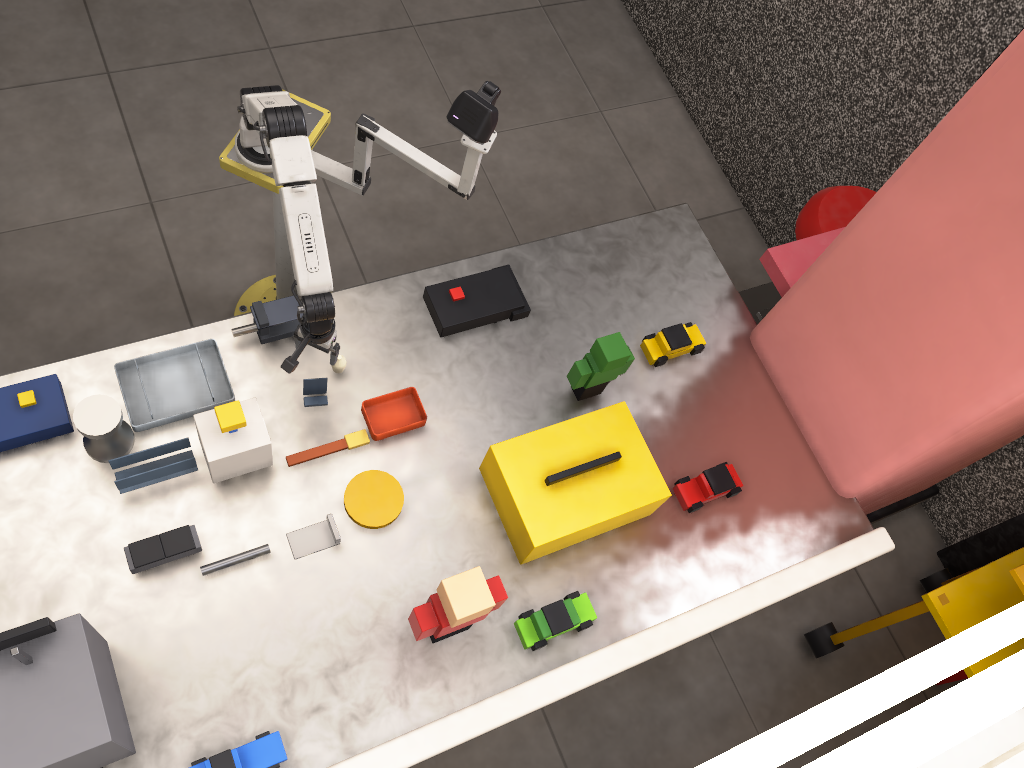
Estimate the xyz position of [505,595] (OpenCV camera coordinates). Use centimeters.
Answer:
(-1.3, 40.9, 178.6)

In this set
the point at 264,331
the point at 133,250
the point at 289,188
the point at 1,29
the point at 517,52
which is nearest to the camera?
the point at 289,188

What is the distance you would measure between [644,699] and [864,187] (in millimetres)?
1836

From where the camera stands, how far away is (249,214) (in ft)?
10.679

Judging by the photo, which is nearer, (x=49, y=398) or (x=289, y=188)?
(x=289, y=188)

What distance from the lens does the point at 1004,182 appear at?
1.615 meters

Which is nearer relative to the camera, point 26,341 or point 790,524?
point 790,524

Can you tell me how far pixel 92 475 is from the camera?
192.5cm

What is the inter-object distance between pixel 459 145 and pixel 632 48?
999 millimetres

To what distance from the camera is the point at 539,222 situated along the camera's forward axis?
3.502 metres

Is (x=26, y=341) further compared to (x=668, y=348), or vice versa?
(x=26, y=341)

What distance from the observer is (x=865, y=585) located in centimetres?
312.3

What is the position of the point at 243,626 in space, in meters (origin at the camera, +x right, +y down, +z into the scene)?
(-0.540, 0.487, 1.857)

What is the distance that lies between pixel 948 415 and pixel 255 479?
1.452 meters

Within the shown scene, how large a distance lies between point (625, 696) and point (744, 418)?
1.012 meters

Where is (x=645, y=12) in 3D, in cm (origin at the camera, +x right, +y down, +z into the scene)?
(57.6, -160.3, 398.9)

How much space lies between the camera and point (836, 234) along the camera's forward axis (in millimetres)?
2432

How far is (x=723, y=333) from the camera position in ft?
7.925

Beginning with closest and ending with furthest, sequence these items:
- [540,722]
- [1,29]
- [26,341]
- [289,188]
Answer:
[289,188], [540,722], [26,341], [1,29]

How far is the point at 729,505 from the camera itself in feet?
7.221

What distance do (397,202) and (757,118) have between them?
4.614 feet

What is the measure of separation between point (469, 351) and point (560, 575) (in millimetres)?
578

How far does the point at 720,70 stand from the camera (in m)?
3.644
